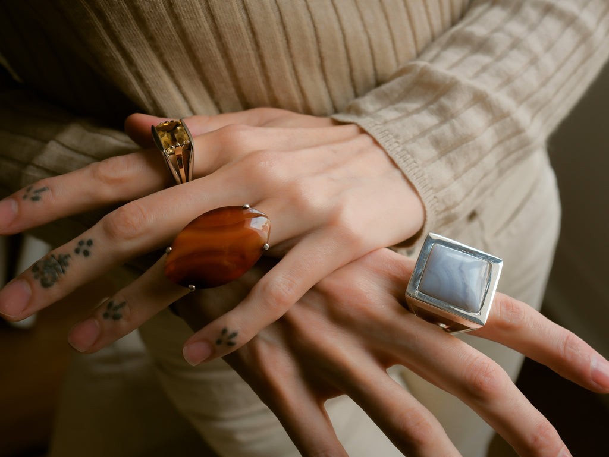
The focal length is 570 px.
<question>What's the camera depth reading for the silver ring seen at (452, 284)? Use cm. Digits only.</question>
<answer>20.9</answer>
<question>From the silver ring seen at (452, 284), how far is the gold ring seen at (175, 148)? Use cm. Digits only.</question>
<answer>11.8</answer>
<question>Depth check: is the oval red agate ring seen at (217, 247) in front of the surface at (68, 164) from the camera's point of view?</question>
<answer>Yes.</answer>
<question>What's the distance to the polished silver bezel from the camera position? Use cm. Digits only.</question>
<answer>20.7</answer>
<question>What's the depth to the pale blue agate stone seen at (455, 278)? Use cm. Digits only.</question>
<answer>21.0</answer>
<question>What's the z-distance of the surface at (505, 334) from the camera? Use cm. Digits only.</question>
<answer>22.5</answer>
